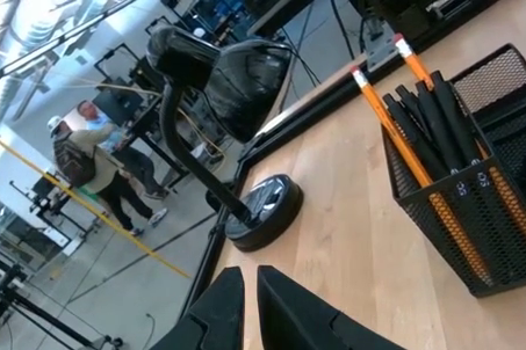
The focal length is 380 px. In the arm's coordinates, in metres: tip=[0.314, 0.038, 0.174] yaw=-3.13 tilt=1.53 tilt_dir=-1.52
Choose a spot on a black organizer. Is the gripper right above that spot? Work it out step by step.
Black organizer: pixel (524, 248)
Spot straight below the gripper: below the picture
Offset right in the picture ≈ 0.096 m
Offset up in the picture ≈ 0.097 m
Picture right, in the arm's axes = (cos(yaw), sin(yaw)) = (cos(-3.13), sin(-3.13)) = (-1.000, -0.012)
Picture up, in the arm's axes = (-sin(yaw), cos(yaw)) = (0.012, -1.000)
Move = offset right · picture right + offset up · picture up = 0.096 · (-1.000, -0.012) + 0.097 · (0.012, -1.000) = (-0.095, -0.098) m
Goal = tip + move = (0.314, 0.038) + (-0.095, -0.098) = (0.219, -0.060) m
Length of the move = √((-0.095)² + (-0.098)²) = 0.136 m
Lined up (within 0.02 m)? 0.136 ≥ 0.02, so no
